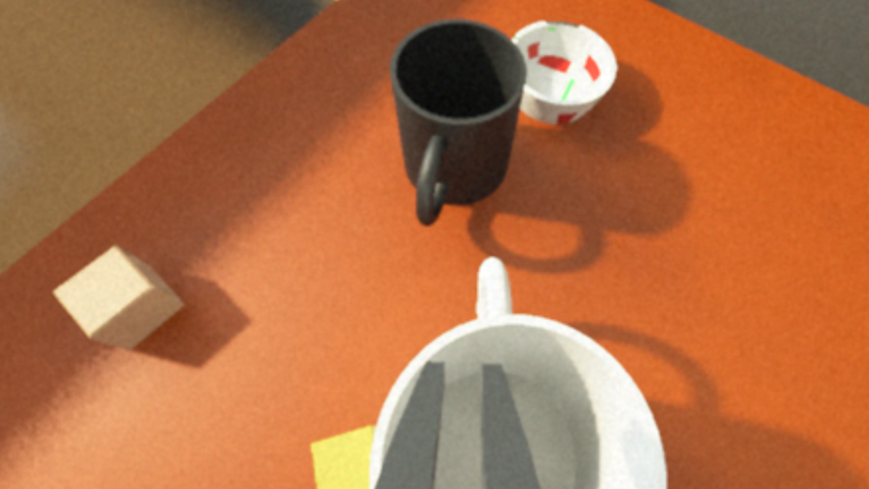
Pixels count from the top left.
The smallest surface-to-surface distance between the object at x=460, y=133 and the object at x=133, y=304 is 0.14 m.
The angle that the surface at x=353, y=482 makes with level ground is 0°.
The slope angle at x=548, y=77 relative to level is 0°.
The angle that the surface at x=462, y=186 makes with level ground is 90°.
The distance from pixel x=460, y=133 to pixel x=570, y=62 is 0.17 m.
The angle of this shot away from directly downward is 23°.
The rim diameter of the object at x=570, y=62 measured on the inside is 0.07 m.
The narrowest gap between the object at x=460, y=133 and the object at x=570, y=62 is 0.02 m.
